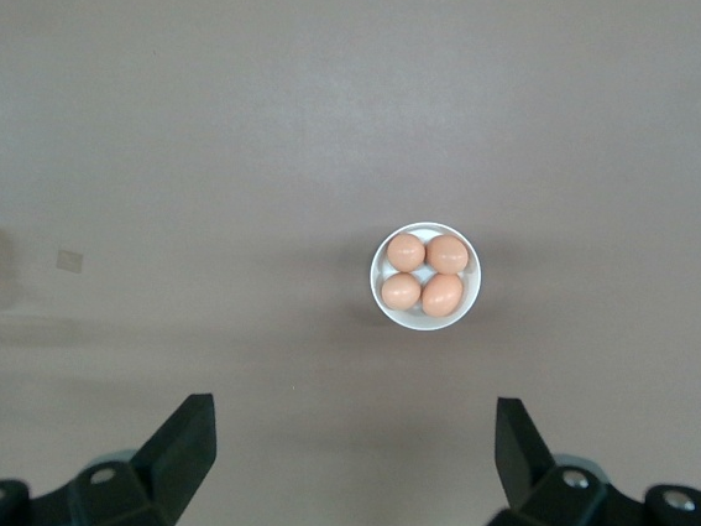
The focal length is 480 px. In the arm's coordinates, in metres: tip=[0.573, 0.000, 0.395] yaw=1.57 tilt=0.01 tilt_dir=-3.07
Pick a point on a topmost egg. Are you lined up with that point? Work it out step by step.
Topmost egg: pixel (406, 253)
Where the gripper would land: (378, 254)
Error right in the picture ≈ 0.029 m
Error up in the picture ≈ 0.003 m
Picture right, in the arm's axes = (cos(yaw), sin(yaw)) = (cos(1.57), sin(1.57)) = (0.001, 1.000)
Picture up, in the arm's axes = (-sin(yaw), cos(yaw)) = (-1.000, 0.001)
Move = error right · picture right + error up · picture up = 0.029 · (0.001, 1.000) + 0.003 · (-1.000, 0.001) = (-0.003, 0.029) m
New position = tip + move = (0.573, 0.000) + (-0.003, 0.029) = (0.570, 0.029) m
Length of the move = √((-0.003)² + 0.029²) = 0.029 m
Lined up (within 0.02 m)? 0.029 ≥ 0.02, so no
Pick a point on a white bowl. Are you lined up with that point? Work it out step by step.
White bowl: pixel (414, 318)
Where the gripper would land: (378, 254)
Error right in the picture ≈ 0.039 m
Error up in the picture ≈ -0.074 m
Picture right, in the arm's axes = (cos(yaw), sin(yaw)) = (cos(1.57), sin(1.57)) = (0.001, 1.000)
Picture up, in the arm's axes = (-sin(yaw), cos(yaw)) = (-1.000, 0.001)
Move = error right · picture right + error up · picture up = 0.039 · (0.001, 1.000) + (-0.074) · (-1.000, 0.001) = (0.074, 0.039) m
New position = tip + move = (0.573, 0.000) + (0.074, 0.039) = (0.647, 0.039) m
Length of the move = √(0.074² + 0.039²) = 0.084 m
Lined up (within 0.02 m)? 0.084 ≥ 0.02, so no
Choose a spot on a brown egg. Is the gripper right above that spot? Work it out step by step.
Brown egg: pixel (441, 296)
Where the gripper would land: (378, 254)
Error right in the picture ≈ 0.068 m
Error up in the picture ≈ -0.045 m
Picture right, in the arm's axes = (cos(yaw), sin(yaw)) = (cos(1.57), sin(1.57)) = (0.001, 1.000)
Picture up, in the arm's axes = (-sin(yaw), cos(yaw)) = (-1.000, 0.001)
Move = error right · picture right + error up · picture up = 0.068 · (0.001, 1.000) + (-0.045) · (-1.000, 0.001) = (0.045, 0.068) m
New position = tip + move = (0.573, 0.000) + (0.045, 0.068) = (0.618, 0.068) m
Length of the move = √(0.045² + 0.068²) = 0.082 m
Lined up (within 0.02 m)? 0.082 ≥ 0.02, so no
